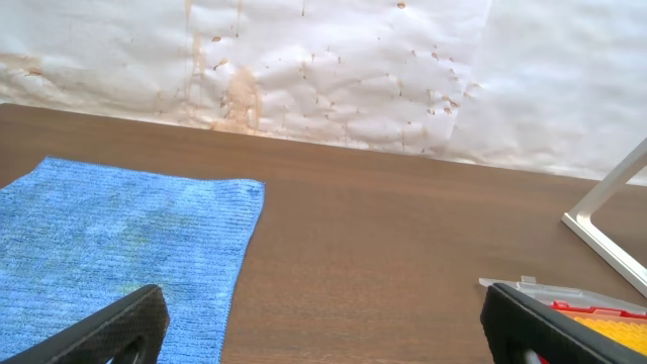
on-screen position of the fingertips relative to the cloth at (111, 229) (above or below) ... below
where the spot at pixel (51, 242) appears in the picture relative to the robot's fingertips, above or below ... above
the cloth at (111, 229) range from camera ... 13.6 inches
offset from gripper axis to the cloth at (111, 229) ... left 9.1 inches / down 4.9 inches
